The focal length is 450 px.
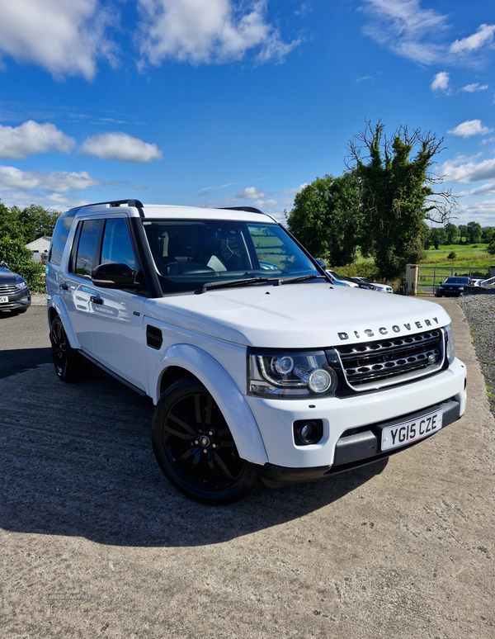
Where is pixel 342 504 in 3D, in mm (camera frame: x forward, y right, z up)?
(2953, 621, -1202)

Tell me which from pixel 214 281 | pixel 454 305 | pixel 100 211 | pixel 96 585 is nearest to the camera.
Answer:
pixel 96 585

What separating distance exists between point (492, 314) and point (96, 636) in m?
11.6

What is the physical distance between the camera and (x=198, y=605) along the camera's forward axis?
6.99 feet

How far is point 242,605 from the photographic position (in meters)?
2.13

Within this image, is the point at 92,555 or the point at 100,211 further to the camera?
the point at 100,211

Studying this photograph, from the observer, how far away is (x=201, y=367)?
2.62 metres

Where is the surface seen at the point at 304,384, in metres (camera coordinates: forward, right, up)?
(2.33, 0.29, -0.33)

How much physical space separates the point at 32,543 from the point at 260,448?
145 centimetres

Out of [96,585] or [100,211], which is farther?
[100,211]

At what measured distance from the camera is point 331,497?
3.03 meters

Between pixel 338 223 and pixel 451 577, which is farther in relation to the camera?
pixel 338 223

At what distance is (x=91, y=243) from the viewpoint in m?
4.48

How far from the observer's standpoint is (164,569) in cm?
236

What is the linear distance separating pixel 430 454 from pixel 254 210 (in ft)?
9.29

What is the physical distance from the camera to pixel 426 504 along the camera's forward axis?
2943 millimetres

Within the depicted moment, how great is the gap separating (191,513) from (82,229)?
10.6ft

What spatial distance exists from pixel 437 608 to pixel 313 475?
79 centimetres

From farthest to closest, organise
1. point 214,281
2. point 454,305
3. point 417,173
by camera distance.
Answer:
point 417,173 > point 454,305 > point 214,281

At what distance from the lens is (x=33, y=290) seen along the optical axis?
719 inches

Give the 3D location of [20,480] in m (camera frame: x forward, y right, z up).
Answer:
(3.28, -1.64, -1.17)

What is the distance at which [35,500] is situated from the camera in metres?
3.02

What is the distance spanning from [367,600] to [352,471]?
4.06 feet
